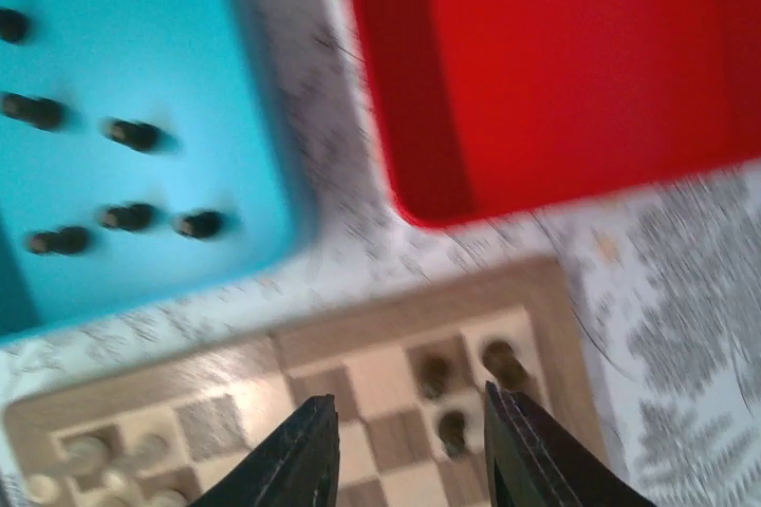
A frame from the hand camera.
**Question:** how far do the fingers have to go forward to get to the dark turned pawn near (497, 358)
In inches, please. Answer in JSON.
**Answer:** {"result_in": 3.8}

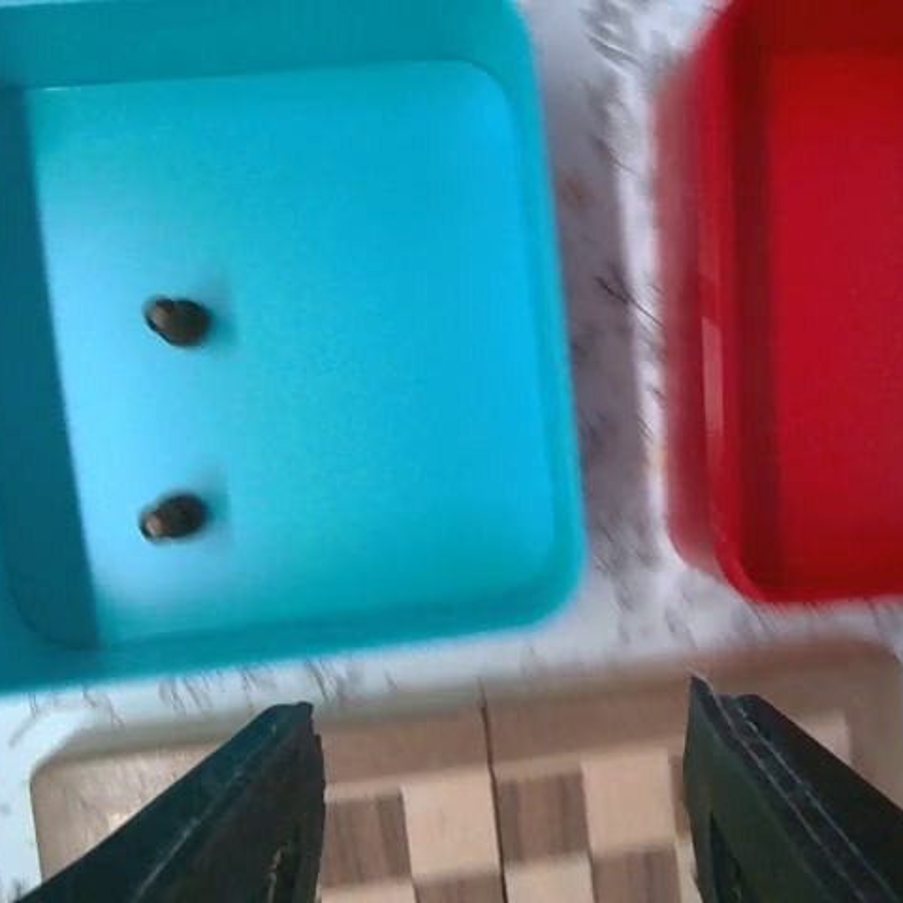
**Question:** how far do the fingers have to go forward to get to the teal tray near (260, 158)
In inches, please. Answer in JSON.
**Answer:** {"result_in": 8.2}

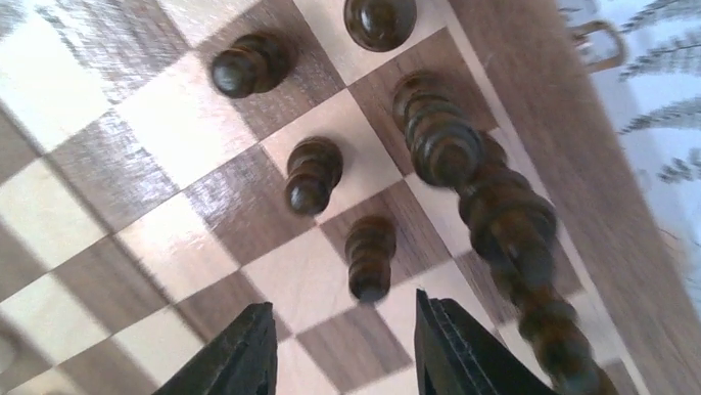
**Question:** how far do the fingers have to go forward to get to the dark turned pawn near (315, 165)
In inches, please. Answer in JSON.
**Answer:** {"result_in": 1.1}

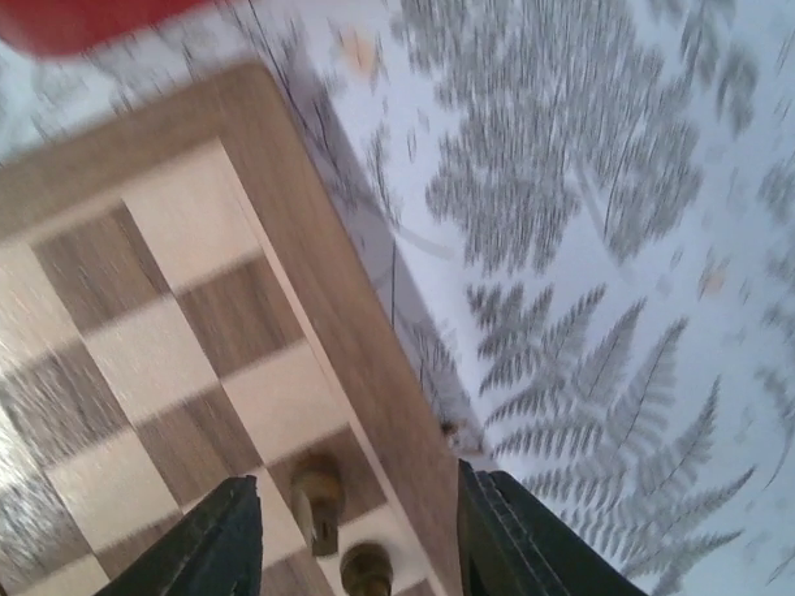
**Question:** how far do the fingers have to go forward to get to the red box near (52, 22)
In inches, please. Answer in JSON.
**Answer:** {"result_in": 3.9}

